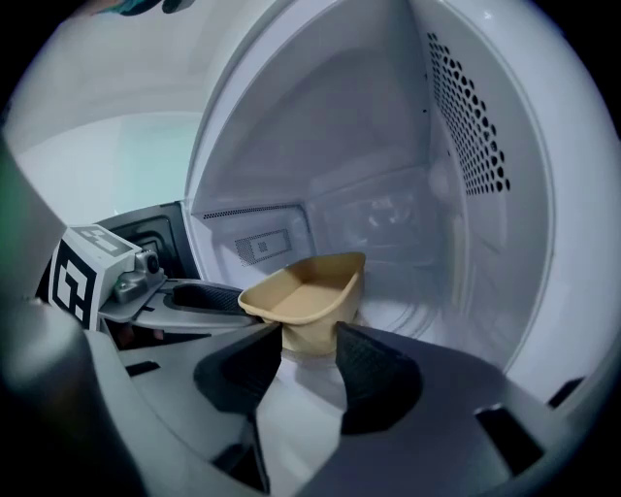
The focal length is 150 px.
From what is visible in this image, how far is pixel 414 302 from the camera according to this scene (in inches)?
5.75

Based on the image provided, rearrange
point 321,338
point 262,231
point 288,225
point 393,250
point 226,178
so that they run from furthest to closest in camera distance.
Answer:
point 288,225 → point 262,231 → point 393,250 → point 226,178 → point 321,338

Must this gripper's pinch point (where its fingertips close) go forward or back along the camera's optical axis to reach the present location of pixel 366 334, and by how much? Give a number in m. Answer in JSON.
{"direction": "back", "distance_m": 0.035}

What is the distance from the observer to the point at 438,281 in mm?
168

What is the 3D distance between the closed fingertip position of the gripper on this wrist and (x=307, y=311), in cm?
4.0

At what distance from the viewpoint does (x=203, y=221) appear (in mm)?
198

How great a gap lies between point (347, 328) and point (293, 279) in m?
0.112

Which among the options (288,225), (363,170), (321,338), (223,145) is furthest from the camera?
(288,225)

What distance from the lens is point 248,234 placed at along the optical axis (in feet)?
0.926

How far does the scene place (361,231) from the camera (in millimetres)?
307

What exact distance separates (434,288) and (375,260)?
0.150m

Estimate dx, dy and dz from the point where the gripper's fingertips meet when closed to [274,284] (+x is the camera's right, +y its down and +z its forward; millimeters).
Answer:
(-34, -14, 59)

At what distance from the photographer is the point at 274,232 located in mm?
334

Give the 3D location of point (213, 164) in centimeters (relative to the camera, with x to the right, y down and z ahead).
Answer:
(-7.2, -6.6, 9.0)

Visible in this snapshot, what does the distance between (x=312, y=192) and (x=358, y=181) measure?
3.94 inches

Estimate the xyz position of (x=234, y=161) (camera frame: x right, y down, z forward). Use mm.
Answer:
(-58, -70, 96)

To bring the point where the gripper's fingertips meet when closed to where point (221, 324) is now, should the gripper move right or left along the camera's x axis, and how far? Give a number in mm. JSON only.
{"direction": "left", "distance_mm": 57}

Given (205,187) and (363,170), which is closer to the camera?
(205,187)

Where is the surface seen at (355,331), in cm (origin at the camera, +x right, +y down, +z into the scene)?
(2.8, 4.8, 7.9)

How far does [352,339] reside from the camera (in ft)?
0.257

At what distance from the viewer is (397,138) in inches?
4.49

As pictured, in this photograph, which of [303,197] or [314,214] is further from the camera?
[314,214]

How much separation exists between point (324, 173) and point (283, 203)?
120mm

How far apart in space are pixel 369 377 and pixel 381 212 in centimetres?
27.1

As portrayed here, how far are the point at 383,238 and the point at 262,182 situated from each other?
9.54 inches

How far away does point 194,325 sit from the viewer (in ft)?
0.264
